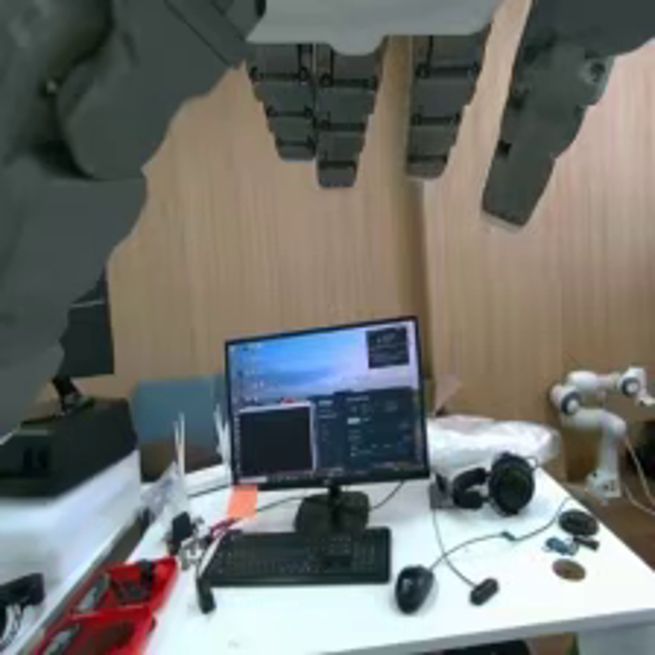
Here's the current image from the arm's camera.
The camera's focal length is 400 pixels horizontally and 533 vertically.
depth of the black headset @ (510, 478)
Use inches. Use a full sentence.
In camera coordinates, the black headset @ (510, 478) has a depth of 39.7 in.

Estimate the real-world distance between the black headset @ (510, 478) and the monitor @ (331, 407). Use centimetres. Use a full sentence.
The segment joining the black headset @ (510, 478) and the monitor @ (331, 407) has a length of 47.3 cm.

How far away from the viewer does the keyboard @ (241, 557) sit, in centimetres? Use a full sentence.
Along the camera's viewing axis, the keyboard @ (241, 557) is 97.0 cm out.

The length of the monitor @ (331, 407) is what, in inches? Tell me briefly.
End to end, the monitor @ (331, 407) spans about 20.9 in.

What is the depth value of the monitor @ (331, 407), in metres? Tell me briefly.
The monitor @ (331, 407) appears at a camera distance of 1.081 m.

